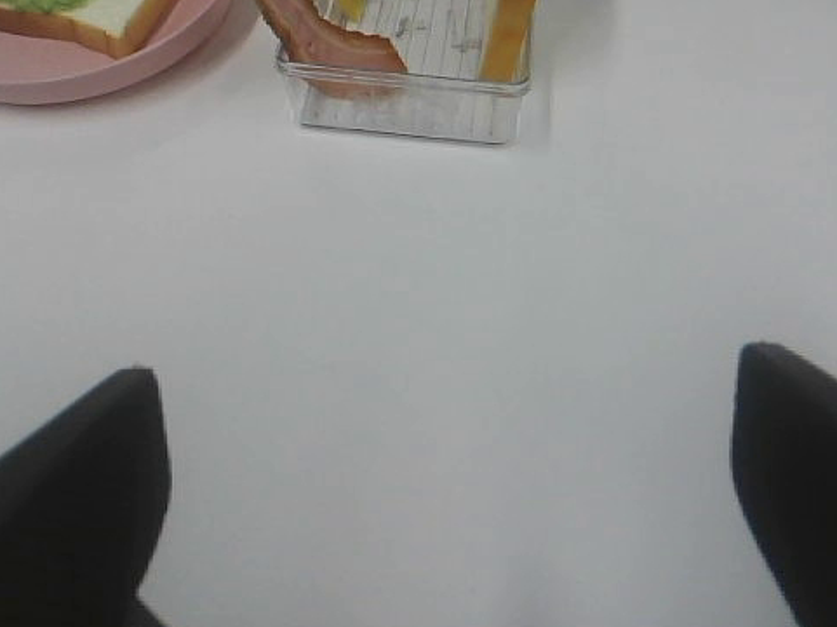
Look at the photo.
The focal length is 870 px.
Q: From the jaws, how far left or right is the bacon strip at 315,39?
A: Estimate: 5.8 centimetres left.
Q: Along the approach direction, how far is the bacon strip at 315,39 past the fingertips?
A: 37.0 centimetres along the approach axis.
